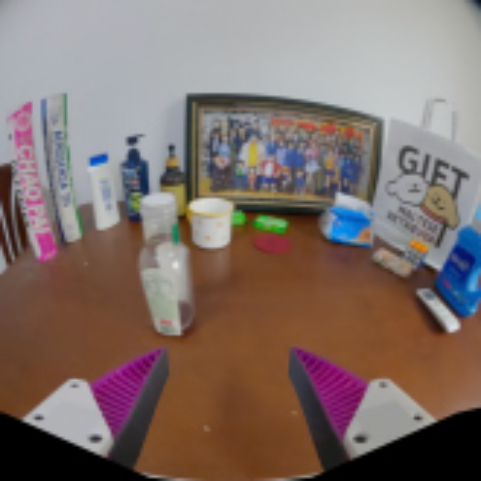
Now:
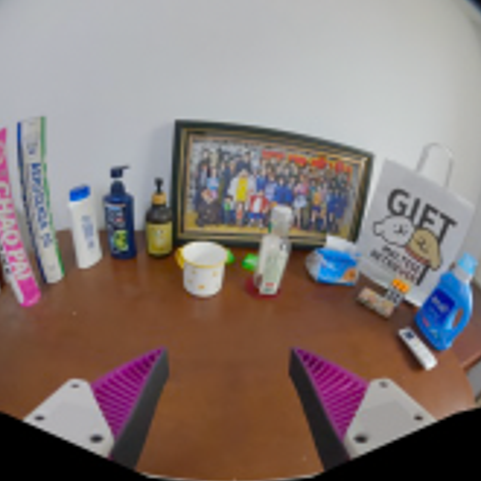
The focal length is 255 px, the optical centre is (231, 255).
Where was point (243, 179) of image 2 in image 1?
[253, 144]
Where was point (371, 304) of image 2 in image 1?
[386, 263]
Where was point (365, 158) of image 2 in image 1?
[375, 124]
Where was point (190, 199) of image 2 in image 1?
[204, 166]
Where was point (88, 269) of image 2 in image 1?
[106, 231]
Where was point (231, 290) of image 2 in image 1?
[243, 249]
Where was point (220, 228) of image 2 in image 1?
[233, 193]
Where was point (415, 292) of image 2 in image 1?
[434, 255]
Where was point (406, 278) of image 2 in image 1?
[424, 239]
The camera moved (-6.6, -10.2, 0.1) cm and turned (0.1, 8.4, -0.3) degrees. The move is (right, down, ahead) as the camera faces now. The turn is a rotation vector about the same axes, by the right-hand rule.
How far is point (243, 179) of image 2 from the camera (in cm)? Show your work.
Match in image 1: (253, 144)
Lens distortion: too large to triangulate
Depth by eye ~ 66.7 cm
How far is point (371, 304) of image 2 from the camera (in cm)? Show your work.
Match in image 1: (386, 263)
Lens distortion: too large to triangulate
Depth by eye ~ 56.5 cm
